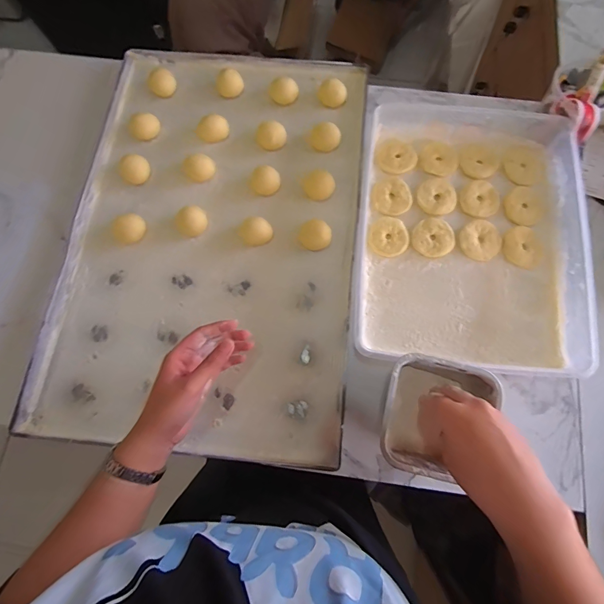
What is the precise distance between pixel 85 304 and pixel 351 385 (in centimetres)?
38.8

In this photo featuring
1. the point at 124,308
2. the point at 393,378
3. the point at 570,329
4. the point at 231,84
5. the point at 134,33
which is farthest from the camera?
the point at 134,33

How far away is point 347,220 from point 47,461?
145.7cm

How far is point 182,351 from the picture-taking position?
0.381m

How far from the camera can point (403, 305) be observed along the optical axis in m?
0.479

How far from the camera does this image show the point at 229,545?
10.25 inches

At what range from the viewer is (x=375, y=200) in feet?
1.662

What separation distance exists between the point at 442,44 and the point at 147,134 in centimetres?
98.9

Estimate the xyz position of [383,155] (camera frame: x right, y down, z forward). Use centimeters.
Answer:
(12.6, -22.5, 52.0)

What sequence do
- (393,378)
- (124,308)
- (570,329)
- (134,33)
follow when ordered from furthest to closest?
1. (134,33)
2. (124,308)
3. (570,329)
4. (393,378)

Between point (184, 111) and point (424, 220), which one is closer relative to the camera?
point (424, 220)

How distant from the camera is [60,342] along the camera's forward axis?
495mm

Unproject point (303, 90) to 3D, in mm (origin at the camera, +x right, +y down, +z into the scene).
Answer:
(5, -351, 569)

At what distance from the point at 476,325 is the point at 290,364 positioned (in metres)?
0.259

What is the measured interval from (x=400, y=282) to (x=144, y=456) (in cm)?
36.6

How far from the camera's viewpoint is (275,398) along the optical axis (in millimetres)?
462

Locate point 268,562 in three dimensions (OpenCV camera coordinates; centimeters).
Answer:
(-2.2, 17.8, 24.7)

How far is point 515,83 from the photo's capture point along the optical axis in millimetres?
789

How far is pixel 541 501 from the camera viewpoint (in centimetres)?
24.3

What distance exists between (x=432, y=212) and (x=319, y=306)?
0.703 feet

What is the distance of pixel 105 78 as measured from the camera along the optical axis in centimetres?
58.0

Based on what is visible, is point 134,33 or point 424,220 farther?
point 134,33
